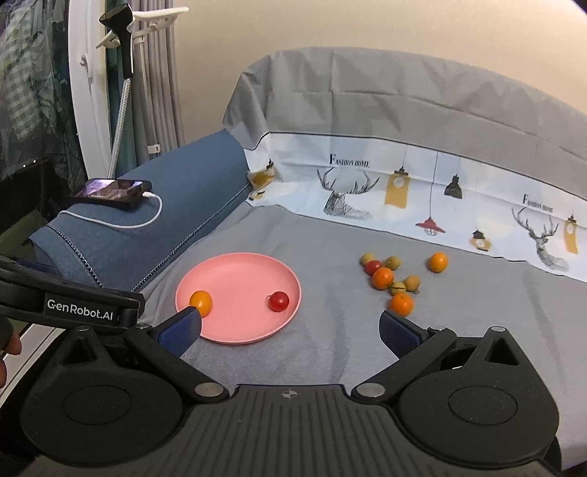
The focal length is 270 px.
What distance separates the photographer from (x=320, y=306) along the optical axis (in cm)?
42.7

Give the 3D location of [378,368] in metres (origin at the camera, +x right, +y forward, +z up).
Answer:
(0.115, 0.324, -0.162)

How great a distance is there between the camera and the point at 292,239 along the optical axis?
0.578 metres

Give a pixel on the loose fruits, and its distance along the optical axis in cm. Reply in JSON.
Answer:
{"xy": [388, 278], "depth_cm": 44.5}

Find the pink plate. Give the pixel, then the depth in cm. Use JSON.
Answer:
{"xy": [239, 264], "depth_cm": 48.8}

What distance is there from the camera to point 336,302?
433 millimetres

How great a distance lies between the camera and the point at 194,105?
1003 millimetres

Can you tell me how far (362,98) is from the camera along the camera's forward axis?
63.6 cm

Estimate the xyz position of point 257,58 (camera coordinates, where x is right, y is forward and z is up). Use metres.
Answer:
(-0.120, 0.814, 0.671)

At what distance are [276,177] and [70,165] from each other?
66.62 inches

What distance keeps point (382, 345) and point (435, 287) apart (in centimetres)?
17.7

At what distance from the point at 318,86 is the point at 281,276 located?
537 mm

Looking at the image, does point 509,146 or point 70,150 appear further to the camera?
point 70,150

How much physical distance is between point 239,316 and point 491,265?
531 millimetres

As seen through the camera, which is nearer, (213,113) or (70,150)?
(213,113)

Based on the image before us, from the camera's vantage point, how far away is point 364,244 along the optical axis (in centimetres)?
56.5

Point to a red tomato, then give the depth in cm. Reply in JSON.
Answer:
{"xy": [279, 301], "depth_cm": 40.3}

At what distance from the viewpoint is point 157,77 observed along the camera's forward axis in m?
0.828

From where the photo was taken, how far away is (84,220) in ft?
1.096

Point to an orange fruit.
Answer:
(201,302)

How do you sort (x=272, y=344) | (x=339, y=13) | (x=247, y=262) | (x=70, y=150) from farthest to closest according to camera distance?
1. (x=70, y=150)
2. (x=339, y=13)
3. (x=247, y=262)
4. (x=272, y=344)
